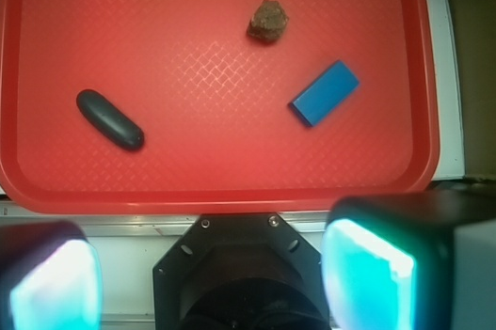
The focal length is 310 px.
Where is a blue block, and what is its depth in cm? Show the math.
Pixel: (325, 93)
Edges: (299, 118), (351, 70)
Size in pixels = sqrt((351 - 299)**2 + (118 - 70)**2) = 71 px
Actual size ~ 6.5 cm
Depth = focal length * actual size / size in pixels = 310 * 6.5 / 71 = 28.4 cm
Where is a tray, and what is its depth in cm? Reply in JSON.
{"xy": [211, 176], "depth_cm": 28.0}
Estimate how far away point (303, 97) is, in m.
0.273
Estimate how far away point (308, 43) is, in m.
0.291
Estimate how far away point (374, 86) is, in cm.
29.0
